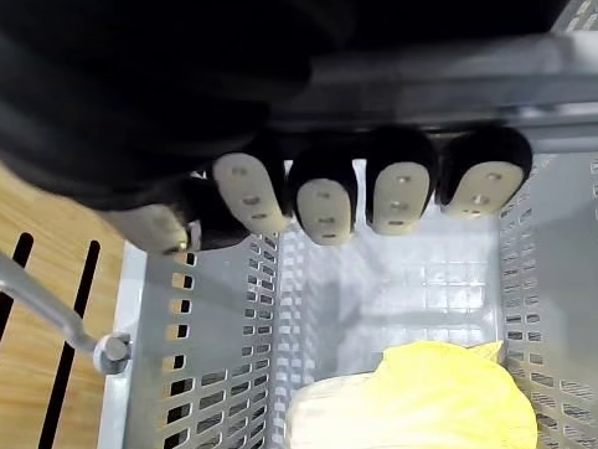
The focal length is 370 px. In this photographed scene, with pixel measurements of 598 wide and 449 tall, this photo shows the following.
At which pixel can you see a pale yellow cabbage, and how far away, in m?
[412,419], 0.263 m

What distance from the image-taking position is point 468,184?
8.2cm

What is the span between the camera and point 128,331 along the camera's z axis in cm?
18.5

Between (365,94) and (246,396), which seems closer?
(365,94)

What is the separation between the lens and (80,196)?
0.209ft

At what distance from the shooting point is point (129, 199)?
71mm

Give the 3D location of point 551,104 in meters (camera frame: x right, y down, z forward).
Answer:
(0.049, -0.023, 0.072)

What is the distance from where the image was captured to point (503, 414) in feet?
0.813

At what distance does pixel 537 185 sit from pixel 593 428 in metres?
0.153

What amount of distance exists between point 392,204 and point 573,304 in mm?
193

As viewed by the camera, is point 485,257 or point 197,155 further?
point 485,257

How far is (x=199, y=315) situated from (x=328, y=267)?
158 mm

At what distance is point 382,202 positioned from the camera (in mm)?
87

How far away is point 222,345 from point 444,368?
169mm

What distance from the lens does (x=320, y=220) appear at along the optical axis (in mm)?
94

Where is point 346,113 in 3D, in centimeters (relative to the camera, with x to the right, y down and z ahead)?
(1.0, -2.2, 7.7)

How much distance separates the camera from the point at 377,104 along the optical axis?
0.245ft
